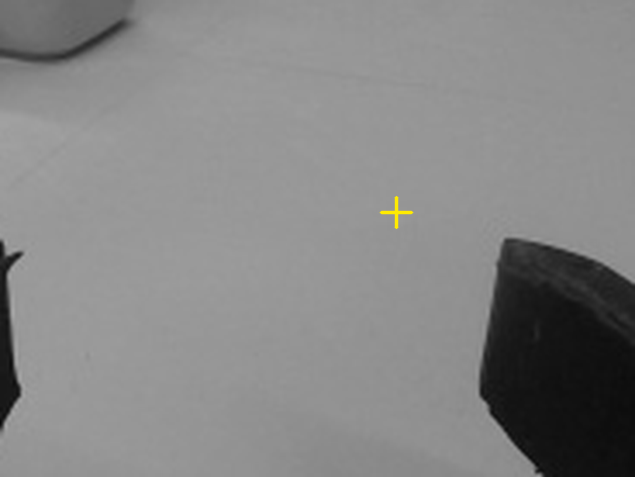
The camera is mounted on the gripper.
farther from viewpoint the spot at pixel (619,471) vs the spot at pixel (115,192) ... The spot at pixel (115,192).
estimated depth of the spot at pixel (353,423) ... 0.175 meters.
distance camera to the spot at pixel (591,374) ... 0.086 meters.
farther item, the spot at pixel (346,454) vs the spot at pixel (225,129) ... The spot at pixel (225,129).
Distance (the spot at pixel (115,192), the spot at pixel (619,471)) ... 0.202 meters.
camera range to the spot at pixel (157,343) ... 0.192 meters.
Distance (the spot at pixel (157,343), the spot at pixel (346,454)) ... 0.057 meters.
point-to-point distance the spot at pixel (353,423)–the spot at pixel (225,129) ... 0.152 meters.
